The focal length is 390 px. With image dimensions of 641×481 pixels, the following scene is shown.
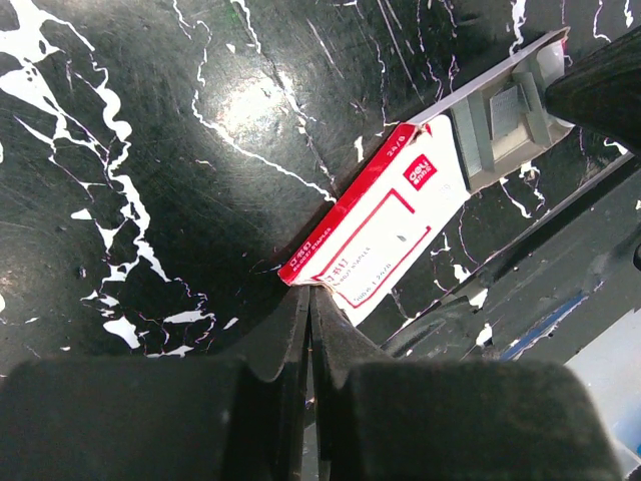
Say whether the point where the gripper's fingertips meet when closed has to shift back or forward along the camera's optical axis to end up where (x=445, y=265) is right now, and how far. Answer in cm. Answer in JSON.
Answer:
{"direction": "forward", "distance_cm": 2.8}

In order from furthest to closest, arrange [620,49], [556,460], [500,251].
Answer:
[500,251]
[620,49]
[556,460]

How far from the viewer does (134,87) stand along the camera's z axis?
0.10 metres

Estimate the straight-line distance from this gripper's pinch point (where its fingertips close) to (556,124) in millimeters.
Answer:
119

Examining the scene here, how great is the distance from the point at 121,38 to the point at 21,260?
0.215 feet

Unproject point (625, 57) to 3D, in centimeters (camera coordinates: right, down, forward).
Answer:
(8.9, -5.3, 11.1)

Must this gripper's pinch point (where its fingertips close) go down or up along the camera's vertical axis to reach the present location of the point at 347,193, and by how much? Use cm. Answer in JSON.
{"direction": "up", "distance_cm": 3.6}

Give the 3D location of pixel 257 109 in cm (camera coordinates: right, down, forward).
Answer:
(-1.6, -3.9, 11.5)

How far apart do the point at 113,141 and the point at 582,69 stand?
0.489ft

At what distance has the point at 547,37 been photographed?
0.466 ft

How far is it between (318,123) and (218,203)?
0.04 metres

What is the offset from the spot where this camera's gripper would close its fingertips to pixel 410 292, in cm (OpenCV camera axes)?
(4.5, 0.3, 2.7)

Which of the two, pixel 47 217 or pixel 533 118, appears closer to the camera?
pixel 47 217

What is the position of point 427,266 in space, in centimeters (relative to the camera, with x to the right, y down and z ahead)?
(5.0, 1.0, 17.3)

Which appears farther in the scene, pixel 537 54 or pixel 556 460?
pixel 537 54

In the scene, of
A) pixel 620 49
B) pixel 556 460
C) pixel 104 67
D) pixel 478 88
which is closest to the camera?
pixel 556 460

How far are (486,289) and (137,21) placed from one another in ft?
0.62

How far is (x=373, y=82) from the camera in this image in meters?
0.12

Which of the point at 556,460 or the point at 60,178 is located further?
the point at 60,178

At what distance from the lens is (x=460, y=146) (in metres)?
0.15

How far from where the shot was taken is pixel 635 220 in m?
0.23

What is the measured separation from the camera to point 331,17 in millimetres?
112

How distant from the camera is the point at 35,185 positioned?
10.1 centimetres

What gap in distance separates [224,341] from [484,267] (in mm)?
129

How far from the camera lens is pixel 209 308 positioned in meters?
0.14

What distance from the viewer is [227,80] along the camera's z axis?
10.8 cm

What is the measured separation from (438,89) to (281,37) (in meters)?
0.06
